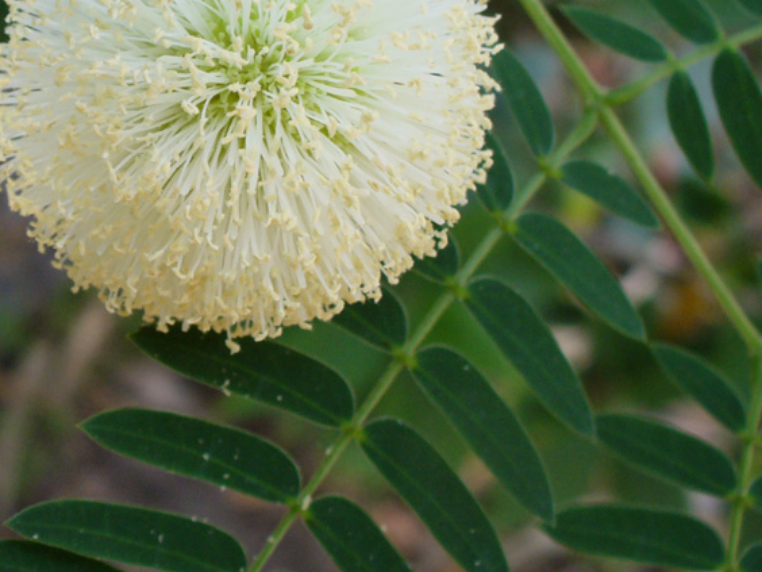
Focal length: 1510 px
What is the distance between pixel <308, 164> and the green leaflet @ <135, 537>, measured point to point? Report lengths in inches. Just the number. 0.8
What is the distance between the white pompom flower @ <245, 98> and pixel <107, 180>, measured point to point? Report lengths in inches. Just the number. 0.3
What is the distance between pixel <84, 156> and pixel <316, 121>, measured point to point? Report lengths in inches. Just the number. 0.4
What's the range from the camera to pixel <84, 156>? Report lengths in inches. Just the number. 2.8
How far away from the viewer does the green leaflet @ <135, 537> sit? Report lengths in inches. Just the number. 2.9
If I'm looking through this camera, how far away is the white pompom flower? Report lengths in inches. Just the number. 2.7
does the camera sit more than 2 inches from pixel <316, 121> Yes
